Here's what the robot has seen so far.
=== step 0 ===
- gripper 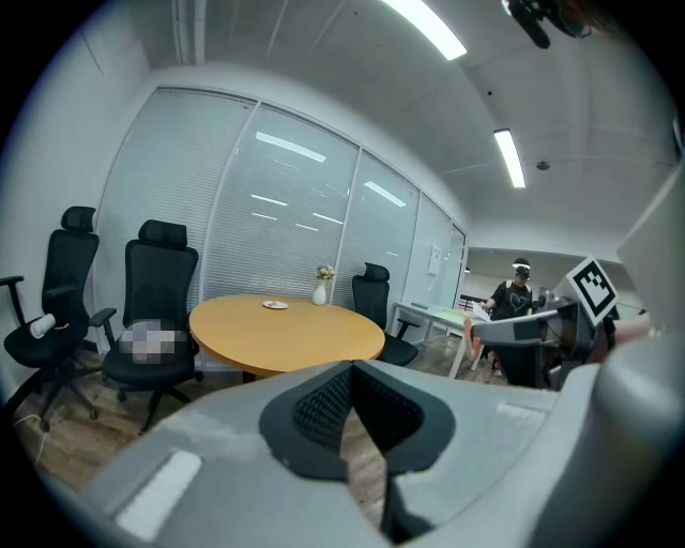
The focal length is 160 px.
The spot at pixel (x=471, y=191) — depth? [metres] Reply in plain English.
Roughly 3.13 m.
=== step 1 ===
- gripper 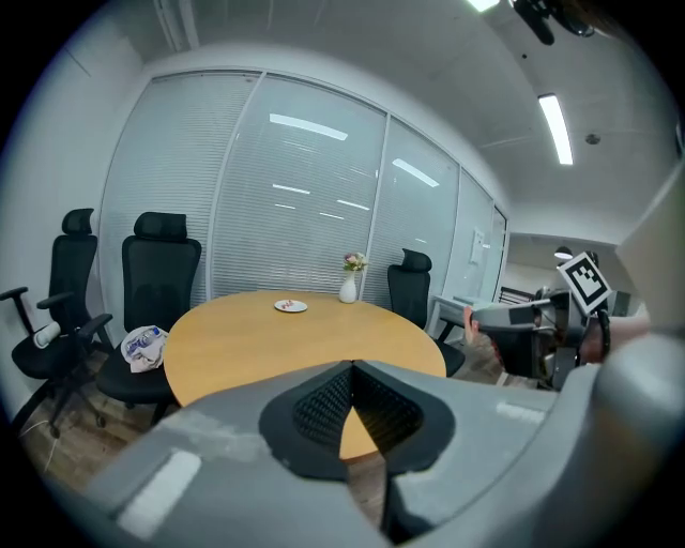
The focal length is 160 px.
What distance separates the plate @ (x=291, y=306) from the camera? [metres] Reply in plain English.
About 0.73 m.
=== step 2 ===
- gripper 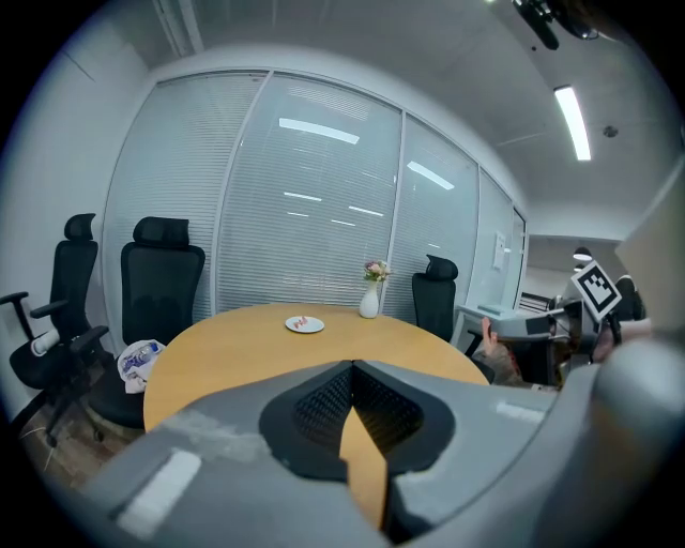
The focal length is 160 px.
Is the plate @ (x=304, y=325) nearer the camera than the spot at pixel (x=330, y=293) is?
Yes.
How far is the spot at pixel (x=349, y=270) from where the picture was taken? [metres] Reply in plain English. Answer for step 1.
0.91 m, roughly.
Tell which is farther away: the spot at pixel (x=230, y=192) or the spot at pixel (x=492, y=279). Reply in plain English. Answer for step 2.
The spot at pixel (x=492, y=279).
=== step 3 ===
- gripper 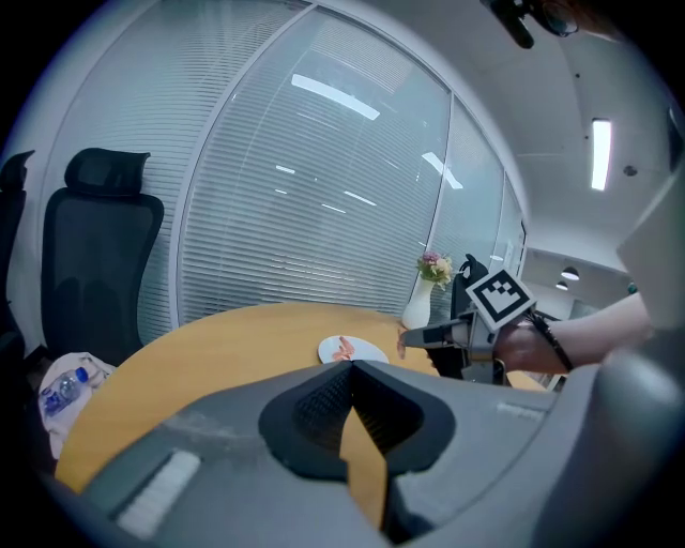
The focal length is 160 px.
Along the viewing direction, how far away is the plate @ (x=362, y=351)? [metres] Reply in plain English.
About 0.35 m from the camera.
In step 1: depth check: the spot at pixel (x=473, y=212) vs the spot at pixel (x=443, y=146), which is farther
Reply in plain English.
The spot at pixel (x=473, y=212).
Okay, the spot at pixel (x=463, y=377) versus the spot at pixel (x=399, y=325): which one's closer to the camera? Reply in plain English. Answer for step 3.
The spot at pixel (x=463, y=377), I think.
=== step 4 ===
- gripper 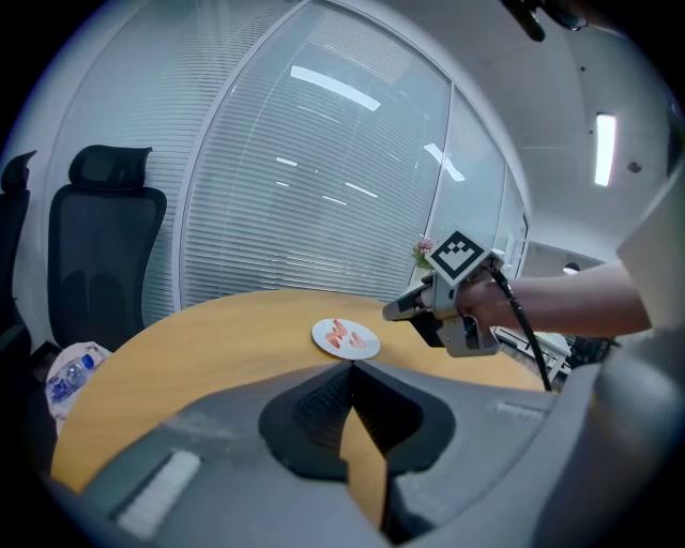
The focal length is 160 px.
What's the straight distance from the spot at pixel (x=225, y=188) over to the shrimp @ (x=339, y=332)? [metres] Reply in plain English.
Around 0.59 m.
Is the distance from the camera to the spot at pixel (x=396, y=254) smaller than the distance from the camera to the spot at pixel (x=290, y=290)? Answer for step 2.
No.
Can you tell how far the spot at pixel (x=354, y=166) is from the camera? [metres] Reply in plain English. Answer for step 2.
0.94 m or so.
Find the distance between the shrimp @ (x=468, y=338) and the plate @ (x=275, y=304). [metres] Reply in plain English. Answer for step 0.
Approximately 0.96 m.
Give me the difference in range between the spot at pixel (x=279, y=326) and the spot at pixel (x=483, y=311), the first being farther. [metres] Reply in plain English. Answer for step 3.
By about 0.23 m.
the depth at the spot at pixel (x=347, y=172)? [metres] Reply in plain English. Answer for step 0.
1.45 m.
